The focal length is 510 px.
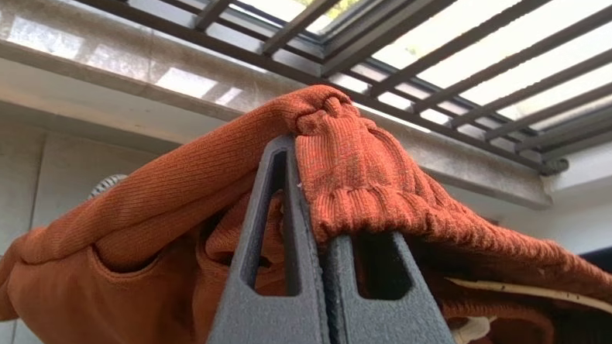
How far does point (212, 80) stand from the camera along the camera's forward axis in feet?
2.81

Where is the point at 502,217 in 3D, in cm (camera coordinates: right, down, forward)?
(60.0, 13.9, 160.1)

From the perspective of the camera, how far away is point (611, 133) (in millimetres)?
1399

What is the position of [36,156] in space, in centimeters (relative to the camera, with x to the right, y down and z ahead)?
(-51.5, -2.9, 91.8)

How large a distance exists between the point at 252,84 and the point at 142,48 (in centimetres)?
21.2

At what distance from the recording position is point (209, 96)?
84.6cm

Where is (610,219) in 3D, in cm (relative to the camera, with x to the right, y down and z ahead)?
(84.9, 13.3, 147.3)

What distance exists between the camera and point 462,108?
1.20 metres

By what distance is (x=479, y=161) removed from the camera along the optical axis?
52.97 inches

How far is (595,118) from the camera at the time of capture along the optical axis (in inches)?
52.41

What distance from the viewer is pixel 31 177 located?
901 mm

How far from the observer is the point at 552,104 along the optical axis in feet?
3.93

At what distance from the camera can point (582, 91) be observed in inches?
45.03
